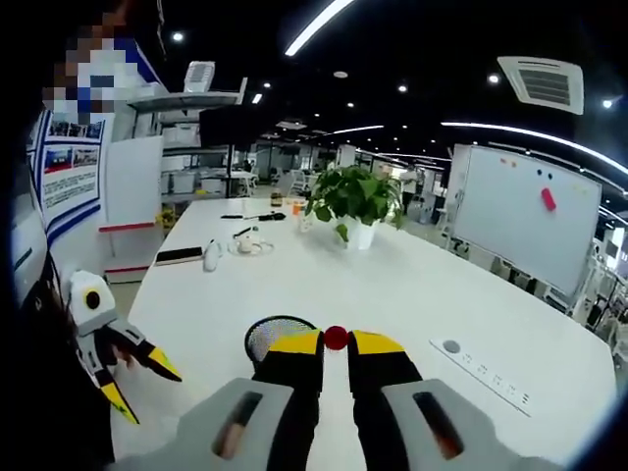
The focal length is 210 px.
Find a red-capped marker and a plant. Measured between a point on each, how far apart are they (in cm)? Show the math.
Red-capped marker: pixel (337, 338), depth ≈ 10.5 cm
Plant: pixel (349, 191), depth ≈ 66.2 cm
Difference in the image plane ≈ 22.2 cm
Depth difference = 66.2 - 10.5 = 55.7 cm
Total distance = sqrt(difference in the image plane^2 + depth difference^2) = sqrt(22.2^2 + 55.7^2) = 60.0 cm
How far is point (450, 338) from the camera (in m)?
0.354
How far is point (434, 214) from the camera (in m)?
4.777
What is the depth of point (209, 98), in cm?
156.2
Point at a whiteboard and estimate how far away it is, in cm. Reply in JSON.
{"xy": [504, 218], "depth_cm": 82.8}
